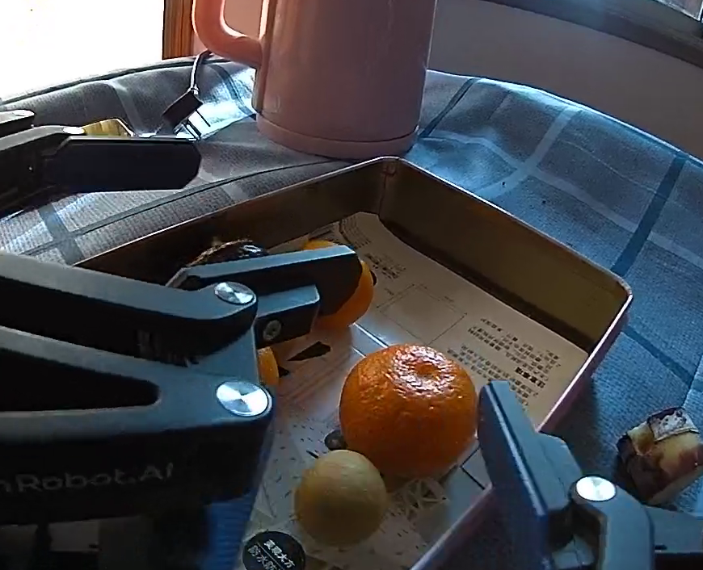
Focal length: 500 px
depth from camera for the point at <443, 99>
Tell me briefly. The point at <443, 99> sits 17.2 inches from the camera.
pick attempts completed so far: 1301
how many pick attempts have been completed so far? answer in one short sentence 1301 pick attempts have been completed so far.
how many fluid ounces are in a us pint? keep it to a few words 16 us fluid ounces
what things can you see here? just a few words robot grippers, fruit, metal tin, printed paper, jug, plug, checked cloth
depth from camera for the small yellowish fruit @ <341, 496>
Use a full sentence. The small yellowish fruit @ <341, 496> appears at a camera distance of 5.2 inches.
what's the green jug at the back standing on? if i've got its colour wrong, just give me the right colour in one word pink
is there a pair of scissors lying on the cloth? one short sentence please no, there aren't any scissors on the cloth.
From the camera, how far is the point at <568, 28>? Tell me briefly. The point at <568, 28> sits 42.9 inches from the camera.
